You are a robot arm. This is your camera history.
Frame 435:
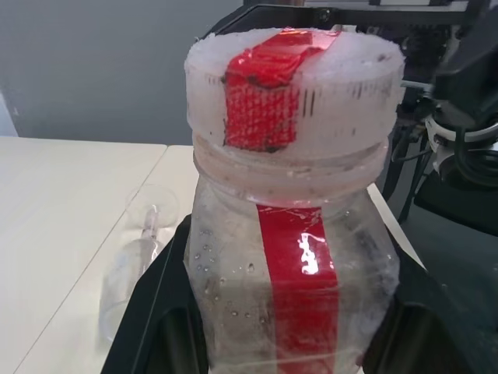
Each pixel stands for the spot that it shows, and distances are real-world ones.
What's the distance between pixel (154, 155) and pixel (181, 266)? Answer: Looks like 54.0cm.
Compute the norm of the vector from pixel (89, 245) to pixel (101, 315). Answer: About 12.0cm apart.
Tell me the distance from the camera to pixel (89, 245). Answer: Somewhere near 36.4cm.
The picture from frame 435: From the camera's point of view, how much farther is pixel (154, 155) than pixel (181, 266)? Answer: The gap is 50.9cm.
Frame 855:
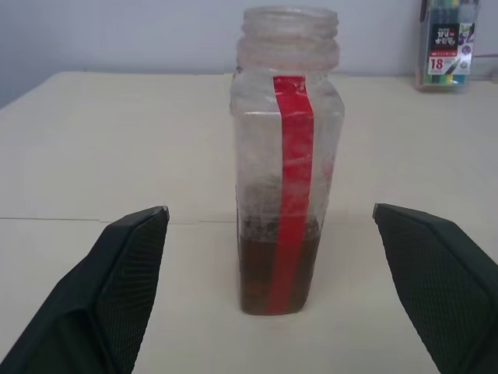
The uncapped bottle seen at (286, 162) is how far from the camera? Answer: Looks like 12.3cm.
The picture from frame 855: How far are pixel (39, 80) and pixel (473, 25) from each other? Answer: That's roughly 70.6cm.
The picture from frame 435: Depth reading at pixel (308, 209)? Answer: The camera is 6.0cm from pixel (308, 209).
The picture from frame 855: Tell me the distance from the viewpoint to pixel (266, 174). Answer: The depth is 12.7cm.
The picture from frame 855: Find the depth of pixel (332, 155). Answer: Maybe 15.6cm.
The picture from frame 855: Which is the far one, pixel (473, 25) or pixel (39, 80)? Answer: Pixel (39, 80) is further away.
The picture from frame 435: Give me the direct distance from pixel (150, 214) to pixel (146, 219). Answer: Roughly 1.2cm.
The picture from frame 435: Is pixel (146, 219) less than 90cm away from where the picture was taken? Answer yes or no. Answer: Yes
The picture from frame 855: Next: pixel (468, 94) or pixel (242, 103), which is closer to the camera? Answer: Pixel (242, 103), I think.
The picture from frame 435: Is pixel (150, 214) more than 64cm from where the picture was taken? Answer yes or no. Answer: No
